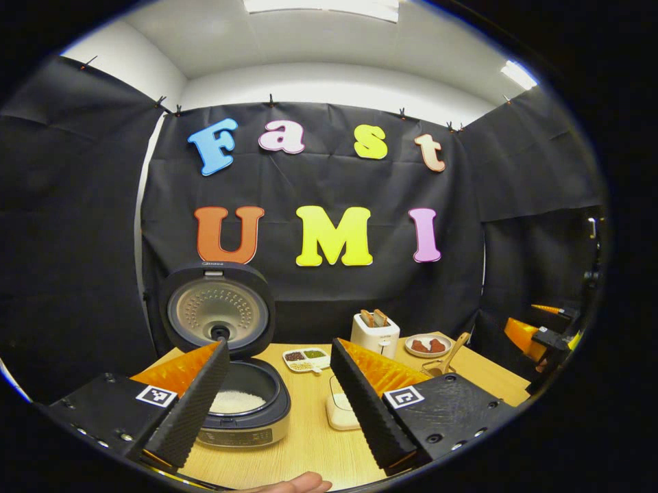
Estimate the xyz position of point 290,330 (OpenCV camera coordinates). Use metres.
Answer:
(-0.153, 0.406, 0.859)

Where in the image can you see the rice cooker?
(245, 411)

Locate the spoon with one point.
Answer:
(449, 356)

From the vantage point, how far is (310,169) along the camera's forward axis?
3.047 feet

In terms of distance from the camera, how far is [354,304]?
91.3 cm

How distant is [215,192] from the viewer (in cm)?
84.7

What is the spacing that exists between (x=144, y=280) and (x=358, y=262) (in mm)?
981

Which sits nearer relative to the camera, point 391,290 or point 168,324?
point 168,324

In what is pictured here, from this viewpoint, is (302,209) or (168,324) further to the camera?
(302,209)

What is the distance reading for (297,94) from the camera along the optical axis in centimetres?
94.5

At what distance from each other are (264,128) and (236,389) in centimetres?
116.6

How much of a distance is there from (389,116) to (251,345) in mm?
1331

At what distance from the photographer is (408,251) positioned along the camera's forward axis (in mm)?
946

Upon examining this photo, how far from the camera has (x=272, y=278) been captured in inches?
34.26

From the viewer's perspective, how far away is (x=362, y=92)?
39.70 inches

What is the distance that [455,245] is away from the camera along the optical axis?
0.960m

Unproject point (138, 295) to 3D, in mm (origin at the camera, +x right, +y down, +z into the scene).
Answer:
(-826, 251, 669)

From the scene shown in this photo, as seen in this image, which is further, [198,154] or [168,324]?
[198,154]

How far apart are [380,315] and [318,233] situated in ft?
1.505
